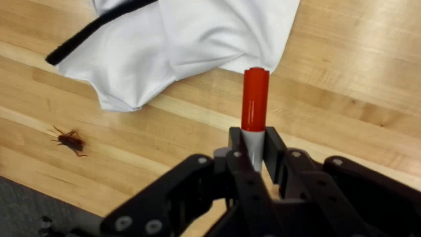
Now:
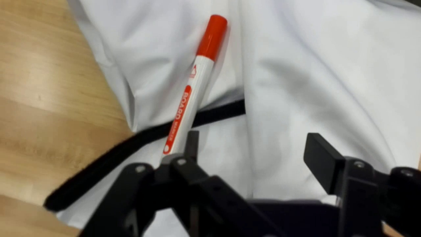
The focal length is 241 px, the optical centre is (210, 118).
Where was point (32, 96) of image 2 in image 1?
out of view
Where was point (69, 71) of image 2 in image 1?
out of view
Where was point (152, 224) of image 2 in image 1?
[115, 83]
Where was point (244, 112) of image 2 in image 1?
out of view
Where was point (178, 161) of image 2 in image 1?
on the gripper
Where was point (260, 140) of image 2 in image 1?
[167, 16]
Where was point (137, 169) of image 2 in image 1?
on the gripper
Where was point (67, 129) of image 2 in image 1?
[60, 22]
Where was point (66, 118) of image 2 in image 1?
[58, 14]
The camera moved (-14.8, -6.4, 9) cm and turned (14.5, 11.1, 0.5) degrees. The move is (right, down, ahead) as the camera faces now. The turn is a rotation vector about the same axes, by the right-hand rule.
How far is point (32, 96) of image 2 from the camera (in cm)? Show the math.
In image 1: out of view, so can't triangulate
Depth ≈ 24.2 cm
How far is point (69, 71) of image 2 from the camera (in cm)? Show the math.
In image 1: out of view, so can't triangulate
Depth ≈ 23.6 cm
